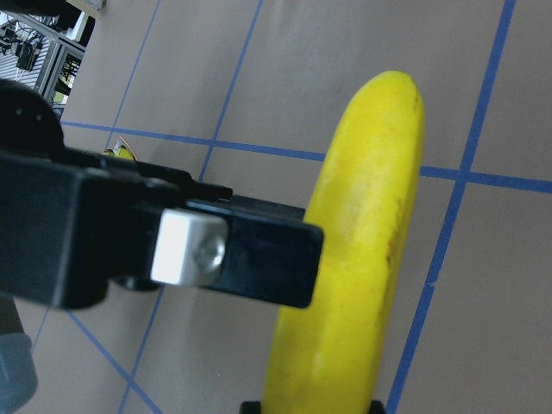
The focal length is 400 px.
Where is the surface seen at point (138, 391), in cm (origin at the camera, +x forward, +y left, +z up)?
(60.8, 21.1, -28.4)

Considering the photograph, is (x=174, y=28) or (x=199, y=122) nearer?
(x=199, y=122)

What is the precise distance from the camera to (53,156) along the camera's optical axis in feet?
0.45

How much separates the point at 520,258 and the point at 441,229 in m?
0.07

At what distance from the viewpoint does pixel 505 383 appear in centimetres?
30.8

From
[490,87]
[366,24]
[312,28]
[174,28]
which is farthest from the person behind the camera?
[174,28]

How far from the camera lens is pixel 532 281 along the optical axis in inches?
12.36

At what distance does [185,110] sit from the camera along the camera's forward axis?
0.74 m

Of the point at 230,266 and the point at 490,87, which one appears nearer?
the point at 230,266

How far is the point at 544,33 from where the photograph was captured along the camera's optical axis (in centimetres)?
35.6

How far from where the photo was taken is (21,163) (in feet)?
0.26

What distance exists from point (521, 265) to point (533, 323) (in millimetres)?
45

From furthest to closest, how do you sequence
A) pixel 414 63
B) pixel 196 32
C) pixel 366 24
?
pixel 196 32
pixel 366 24
pixel 414 63

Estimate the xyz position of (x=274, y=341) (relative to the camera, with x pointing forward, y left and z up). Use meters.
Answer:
(0.140, 0.001, -0.048)

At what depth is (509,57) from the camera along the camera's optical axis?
0.37 meters

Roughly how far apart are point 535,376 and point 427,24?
0.36m

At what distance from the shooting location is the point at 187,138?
0.71 m

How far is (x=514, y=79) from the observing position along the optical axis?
14.30 inches

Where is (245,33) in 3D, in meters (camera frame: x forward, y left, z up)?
(0.672, 0.052, 0.292)

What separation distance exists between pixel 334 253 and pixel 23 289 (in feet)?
0.29

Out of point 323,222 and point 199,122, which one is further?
point 199,122

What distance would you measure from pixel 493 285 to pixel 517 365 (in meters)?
0.06

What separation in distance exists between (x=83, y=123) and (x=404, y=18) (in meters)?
0.91
